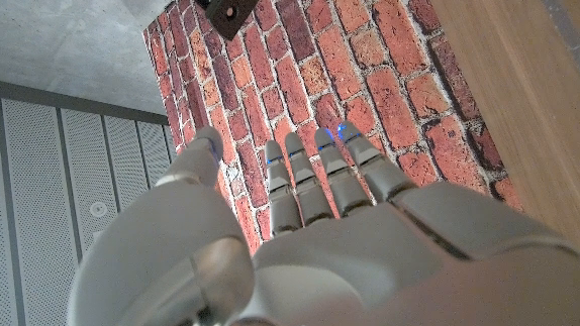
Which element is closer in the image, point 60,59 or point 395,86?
point 395,86

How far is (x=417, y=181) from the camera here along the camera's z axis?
1.638 ft

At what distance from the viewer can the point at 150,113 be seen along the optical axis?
1506 millimetres

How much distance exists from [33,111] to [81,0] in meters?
0.61

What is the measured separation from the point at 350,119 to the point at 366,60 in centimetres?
13.2

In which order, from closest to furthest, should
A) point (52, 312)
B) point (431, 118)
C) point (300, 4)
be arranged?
point (431, 118), point (300, 4), point (52, 312)

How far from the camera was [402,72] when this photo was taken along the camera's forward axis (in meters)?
0.52

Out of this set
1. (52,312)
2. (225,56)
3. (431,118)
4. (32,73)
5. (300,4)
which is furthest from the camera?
(32,73)

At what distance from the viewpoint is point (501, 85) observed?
36.0cm

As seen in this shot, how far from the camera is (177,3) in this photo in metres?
0.82

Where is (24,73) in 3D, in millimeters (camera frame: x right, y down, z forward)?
(-1174, -366, 933)

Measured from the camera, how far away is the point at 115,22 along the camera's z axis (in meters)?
0.88

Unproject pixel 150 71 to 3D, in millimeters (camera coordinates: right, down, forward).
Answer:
(-752, -453, 1170)

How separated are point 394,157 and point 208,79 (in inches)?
24.22

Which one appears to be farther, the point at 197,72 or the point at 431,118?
the point at 197,72

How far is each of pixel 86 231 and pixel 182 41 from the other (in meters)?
0.95

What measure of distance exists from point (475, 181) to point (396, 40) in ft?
1.04

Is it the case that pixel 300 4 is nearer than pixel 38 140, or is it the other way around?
pixel 300 4

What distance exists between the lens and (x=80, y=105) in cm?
115.6

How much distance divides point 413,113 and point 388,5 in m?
0.24

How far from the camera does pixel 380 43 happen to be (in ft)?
1.76

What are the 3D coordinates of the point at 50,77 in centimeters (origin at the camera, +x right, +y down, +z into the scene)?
(-112.6, -37.0, 99.5)

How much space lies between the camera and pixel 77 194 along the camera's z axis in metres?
1.03
